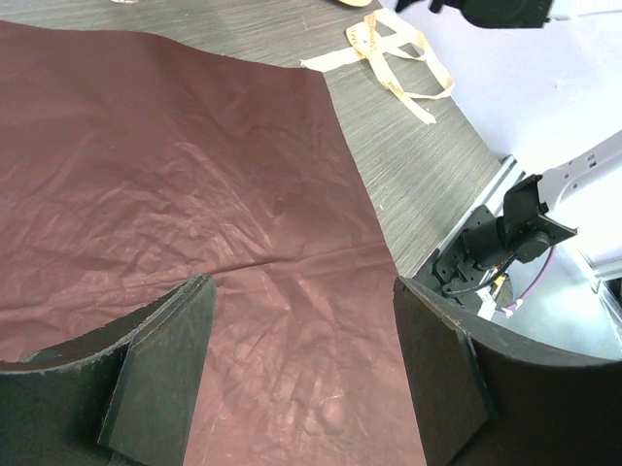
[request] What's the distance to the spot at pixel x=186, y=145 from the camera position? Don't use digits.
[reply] sixteen inches
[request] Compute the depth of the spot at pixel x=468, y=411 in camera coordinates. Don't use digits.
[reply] three inches
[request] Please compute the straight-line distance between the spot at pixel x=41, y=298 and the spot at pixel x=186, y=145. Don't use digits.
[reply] eight inches
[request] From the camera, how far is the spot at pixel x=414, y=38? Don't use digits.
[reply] twenty-eight inches
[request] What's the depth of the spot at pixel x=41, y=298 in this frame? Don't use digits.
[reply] eleven inches
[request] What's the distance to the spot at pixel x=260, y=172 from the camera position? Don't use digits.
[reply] seventeen inches
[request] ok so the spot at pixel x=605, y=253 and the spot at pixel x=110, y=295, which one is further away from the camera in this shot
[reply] the spot at pixel x=605, y=253
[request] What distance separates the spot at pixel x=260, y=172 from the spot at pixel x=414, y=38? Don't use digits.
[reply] nineteen inches
